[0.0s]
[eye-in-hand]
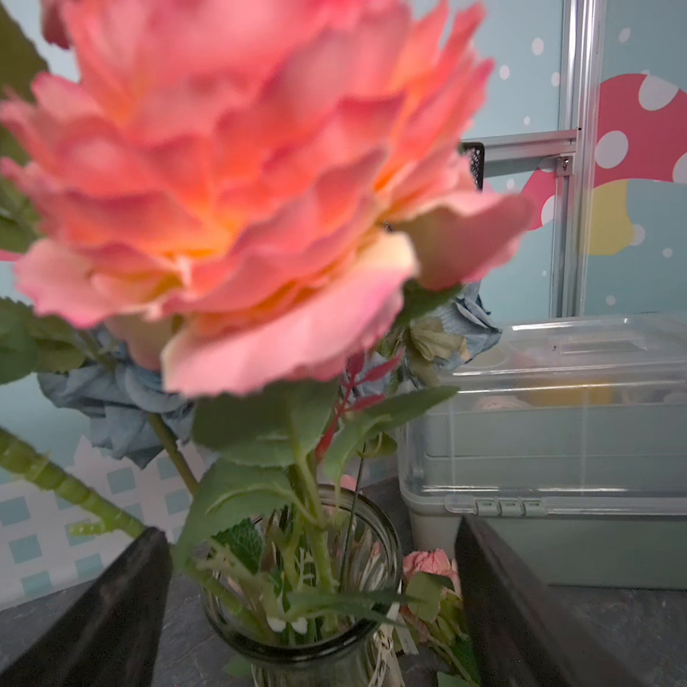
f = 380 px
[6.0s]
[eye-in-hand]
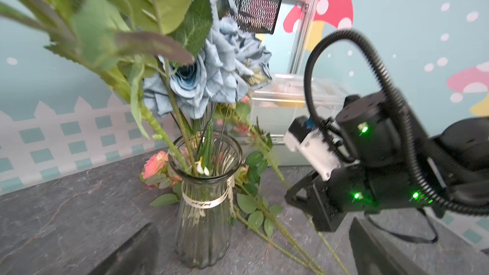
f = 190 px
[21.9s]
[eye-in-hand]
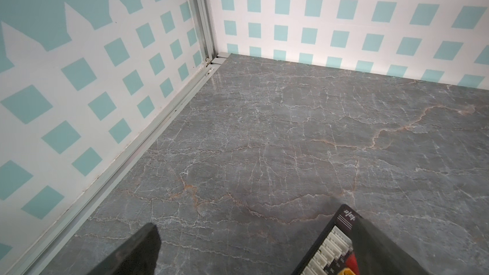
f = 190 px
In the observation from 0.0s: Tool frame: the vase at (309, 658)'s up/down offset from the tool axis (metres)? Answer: down: 0.09 meters
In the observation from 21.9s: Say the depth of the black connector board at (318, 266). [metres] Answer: 0.16 meters
